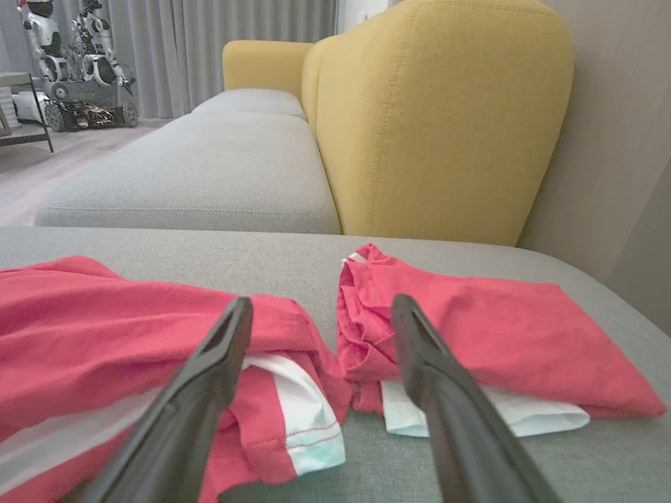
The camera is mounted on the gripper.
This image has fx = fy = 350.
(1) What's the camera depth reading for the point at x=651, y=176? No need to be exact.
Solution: Close to 0.44 meters.
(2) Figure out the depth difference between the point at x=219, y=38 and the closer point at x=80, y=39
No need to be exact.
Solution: The point at x=219, y=38 sits 0.47 meters further back.
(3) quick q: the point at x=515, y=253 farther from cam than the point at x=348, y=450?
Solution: yes
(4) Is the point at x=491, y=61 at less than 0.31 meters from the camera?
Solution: no
